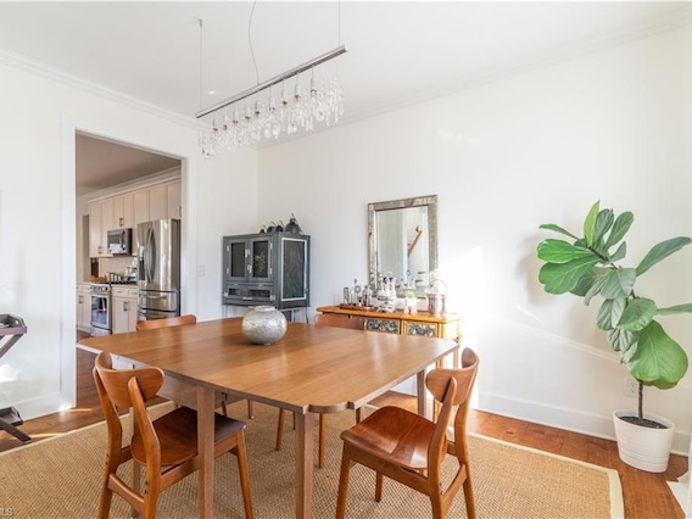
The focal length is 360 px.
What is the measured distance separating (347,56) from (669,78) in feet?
7.05

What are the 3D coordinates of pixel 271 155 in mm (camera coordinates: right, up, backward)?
(-938, 1308, -4506)

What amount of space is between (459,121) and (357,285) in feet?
5.81

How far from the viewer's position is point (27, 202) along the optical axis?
2835mm

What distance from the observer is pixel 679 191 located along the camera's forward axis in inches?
87.7

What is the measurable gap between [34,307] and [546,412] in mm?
4032

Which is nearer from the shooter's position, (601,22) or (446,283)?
(601,22)

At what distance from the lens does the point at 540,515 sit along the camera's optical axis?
65.5 inches

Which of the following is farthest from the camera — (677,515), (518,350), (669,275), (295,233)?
(295,233)

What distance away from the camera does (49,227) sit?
2.94 metres

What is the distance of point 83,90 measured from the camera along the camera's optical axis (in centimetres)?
312

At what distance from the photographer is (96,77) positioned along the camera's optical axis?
3.03 m

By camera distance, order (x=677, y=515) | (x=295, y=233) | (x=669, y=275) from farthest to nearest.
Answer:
(x=295, y=233)
(x=669, y=275)
(x=677, y=515)

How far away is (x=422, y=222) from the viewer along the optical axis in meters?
3.27

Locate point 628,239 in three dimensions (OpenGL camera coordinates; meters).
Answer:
(1.91, 0.14, -2.39)

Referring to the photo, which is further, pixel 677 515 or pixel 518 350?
pixel 518 350

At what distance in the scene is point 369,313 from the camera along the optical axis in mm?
3083

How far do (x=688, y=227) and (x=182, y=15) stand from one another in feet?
11.3

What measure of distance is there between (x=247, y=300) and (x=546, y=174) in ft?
10.2

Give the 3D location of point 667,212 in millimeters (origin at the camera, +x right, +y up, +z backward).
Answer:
(2063, 301, -2265)

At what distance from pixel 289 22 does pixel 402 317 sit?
2249 mm

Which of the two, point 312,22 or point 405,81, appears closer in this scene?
point 312,22

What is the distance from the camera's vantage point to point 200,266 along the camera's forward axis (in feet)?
13.3
